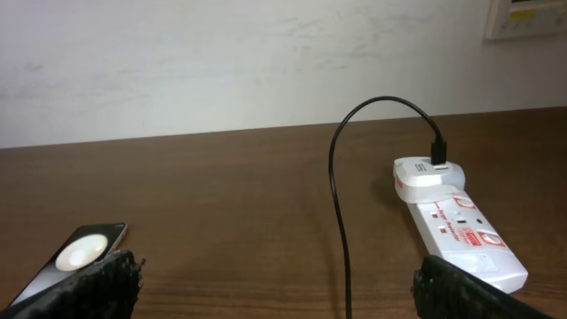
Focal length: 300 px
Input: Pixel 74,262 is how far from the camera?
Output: about 336 mm
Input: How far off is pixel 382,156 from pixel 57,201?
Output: about 530 mm
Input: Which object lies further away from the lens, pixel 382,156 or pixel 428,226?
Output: pixel 382,156
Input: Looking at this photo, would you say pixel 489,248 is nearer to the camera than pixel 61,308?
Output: no
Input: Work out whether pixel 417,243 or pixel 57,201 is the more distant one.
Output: pixel 57,201
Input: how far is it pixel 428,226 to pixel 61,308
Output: about 317 mm
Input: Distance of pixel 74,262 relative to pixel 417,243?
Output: about 389 mm
